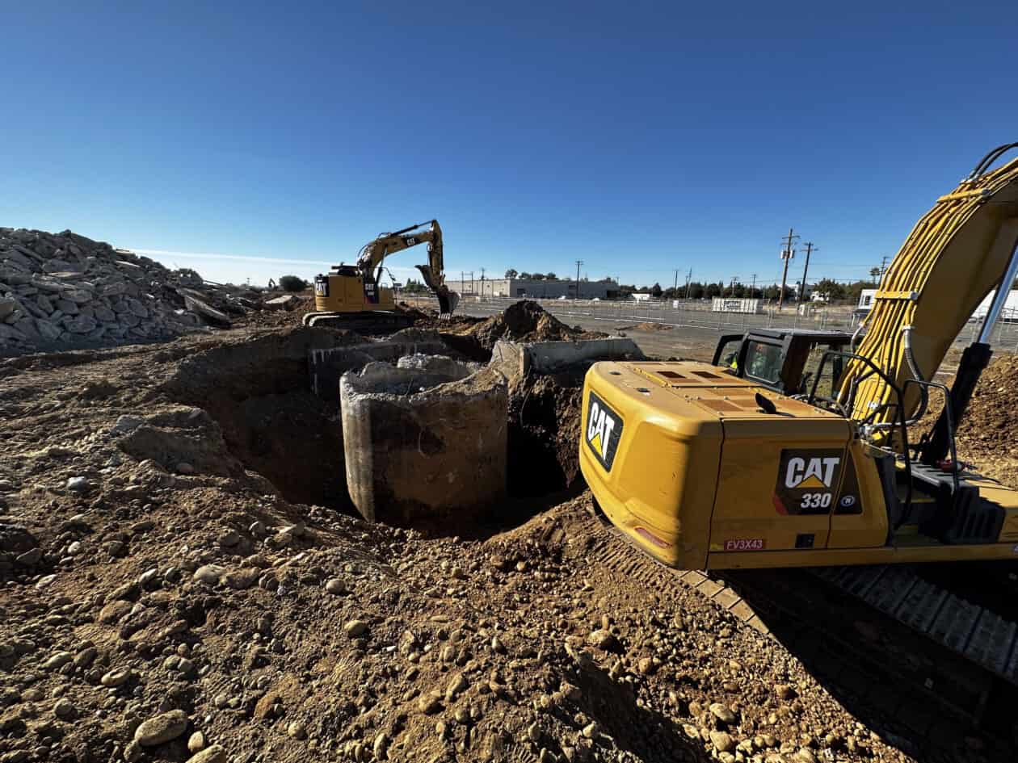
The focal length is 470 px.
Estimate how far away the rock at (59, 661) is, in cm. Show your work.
Opposite edges: (43, 667), (72, 653)
Actual size ≈ 13.9 cm
Size in the image = sqrt((72 - 43)^2 + (667 - 653)^2) = 32 px
Distance from the camera = focal length * actual size / size in the image = 470 * 13.9 / 32 = 204.2 cm
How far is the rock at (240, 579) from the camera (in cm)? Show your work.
Opposite edges: (220, 581), (259, 577)
Actual size ≈ 22.1 cm
Size in the image = sqrt((259 - 220)^2 + (581 - 577)^2) = 39 px
Distance from the camera = focal length * actual size / size in the image = 470 * 22.1 / 39 = 266.3 cm
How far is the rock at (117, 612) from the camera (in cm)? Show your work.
Opposite edges: (101, 623), (129, 601)
Actual size ≈ 18.1 cm
Size in the image = sqrt((129 - 101)^2 + (623 - 601)^2) = 36 px
Distance from the camera = focal length * actual size / size in the image = 470 * 18.1 / 36 = 236.3 cm
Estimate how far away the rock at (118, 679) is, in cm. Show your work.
Opposite edges: (101, 684), (132, 671)
Actual size ≈ 14.4 cm
Size in the image = sqrt((132 - 101)^2 + (684 - 671)^2) = 34 px
Distance from the camera = focal length * actual size / size in the image = 470 * 14.4 / 34 = 199.1 cm
